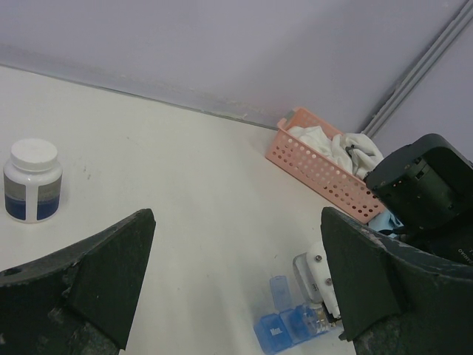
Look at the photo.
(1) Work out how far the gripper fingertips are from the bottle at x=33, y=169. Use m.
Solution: 0.242
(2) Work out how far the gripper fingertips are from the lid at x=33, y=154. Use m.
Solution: 0.246
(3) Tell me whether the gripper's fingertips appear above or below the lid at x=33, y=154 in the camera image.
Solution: below
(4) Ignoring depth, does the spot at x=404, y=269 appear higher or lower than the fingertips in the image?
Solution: lower
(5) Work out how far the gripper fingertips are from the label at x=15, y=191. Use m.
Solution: 0.264
